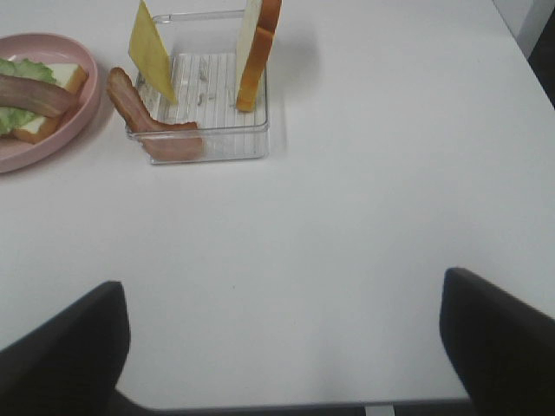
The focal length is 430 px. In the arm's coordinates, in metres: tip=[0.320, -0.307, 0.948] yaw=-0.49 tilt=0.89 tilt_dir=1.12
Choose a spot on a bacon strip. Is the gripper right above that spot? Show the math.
Bacon strip: at (45, 99)
Going straight down, the gripper lands at: (284, 390)
Error right in the image: about -0.247 m
Error up in the image: about 0.282 m
Image right, in the arm's axes = (cos(yaw), sin(yaw)) = (cos(-0.49), sin(-0.49)) = (0.882, -0.471)
Image up, in the arm's axes = (-sin(yaw), cos(yaw)) = (0.471, 0.882)
Move = error right * image right + error up * image up = -0.247 * (0.882, -0.471) + 0.282 * (0.471, 0.882) = (-0.085, 0.365) m
Goal = tip + move = (0.320, -0.307) + (-0.085, 0.365) = (0.235, 0.058) m
Length of the move = sqrt((-0.085)^2 + 0.365^2) = 0.375 m
Lined up (within 0.02 m)? 0.375 >= 0.02, so no
